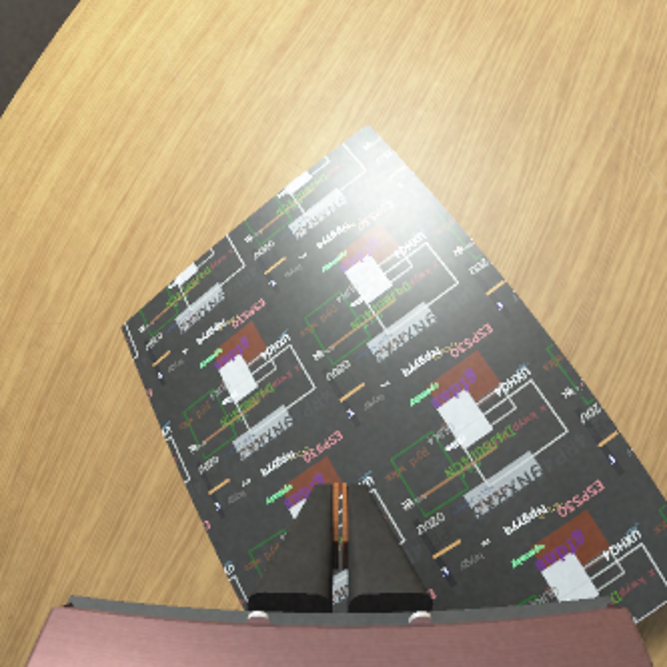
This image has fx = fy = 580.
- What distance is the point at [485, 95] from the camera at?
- Approximately 10.2 inches.
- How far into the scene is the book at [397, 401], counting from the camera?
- 8.5 inches or so.
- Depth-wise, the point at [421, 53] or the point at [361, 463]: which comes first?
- It's the point at [361, 463].
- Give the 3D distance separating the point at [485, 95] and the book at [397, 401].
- Close to 6.2 inches.
